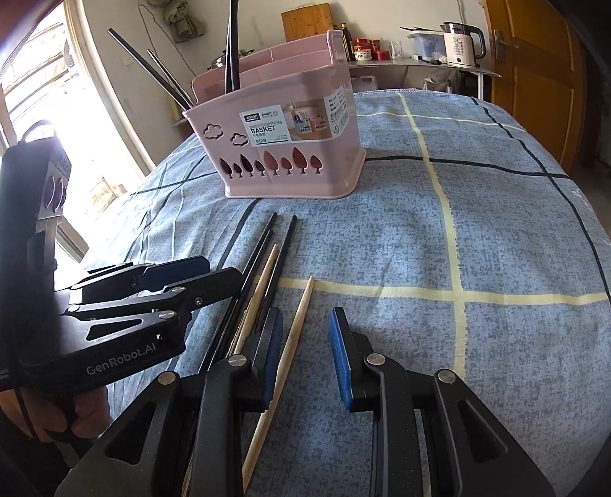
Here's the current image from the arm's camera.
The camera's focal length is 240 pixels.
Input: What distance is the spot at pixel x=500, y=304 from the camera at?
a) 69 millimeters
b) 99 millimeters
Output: b
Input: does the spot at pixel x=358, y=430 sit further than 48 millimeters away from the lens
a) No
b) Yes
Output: b
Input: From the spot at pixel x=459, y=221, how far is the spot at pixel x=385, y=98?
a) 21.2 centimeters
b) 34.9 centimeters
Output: b
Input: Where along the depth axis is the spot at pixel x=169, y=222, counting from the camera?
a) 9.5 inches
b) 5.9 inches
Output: a
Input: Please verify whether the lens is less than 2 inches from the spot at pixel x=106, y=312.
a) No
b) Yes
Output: a
